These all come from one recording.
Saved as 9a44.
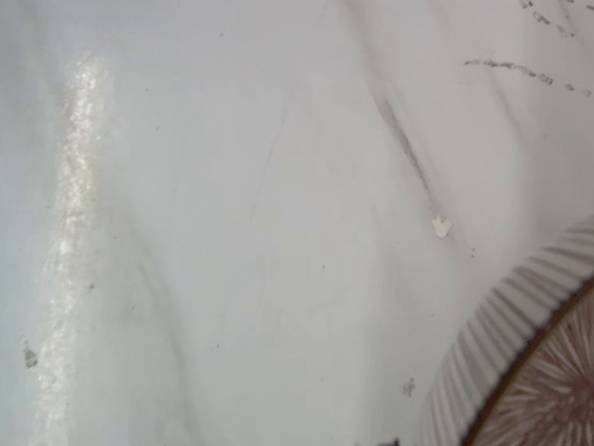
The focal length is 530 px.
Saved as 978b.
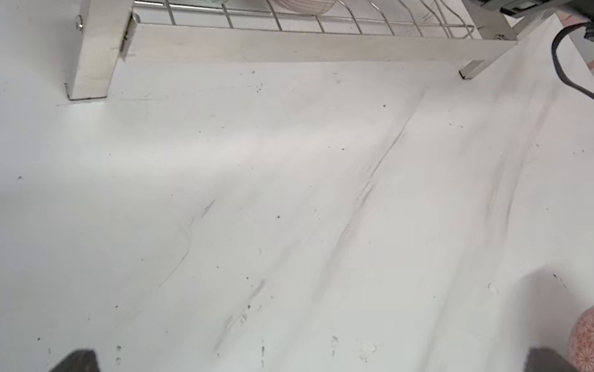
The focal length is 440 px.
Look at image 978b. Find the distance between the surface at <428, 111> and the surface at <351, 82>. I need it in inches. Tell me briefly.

My estimate is 3.5 inches.

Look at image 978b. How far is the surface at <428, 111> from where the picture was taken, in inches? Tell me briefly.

Maybe 16.2 inches.

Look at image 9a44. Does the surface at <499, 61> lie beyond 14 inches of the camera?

no

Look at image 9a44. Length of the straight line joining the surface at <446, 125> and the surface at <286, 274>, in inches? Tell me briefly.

roughly 2.5 inches

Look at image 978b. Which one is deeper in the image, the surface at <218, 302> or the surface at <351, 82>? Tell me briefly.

It would be the surface at <351, 82>.

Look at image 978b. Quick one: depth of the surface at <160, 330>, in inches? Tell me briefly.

The surface at <160, 330> sits about 9.2 inches away.

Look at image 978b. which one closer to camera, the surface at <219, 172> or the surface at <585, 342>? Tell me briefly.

The surface at <219, 172> is closer.

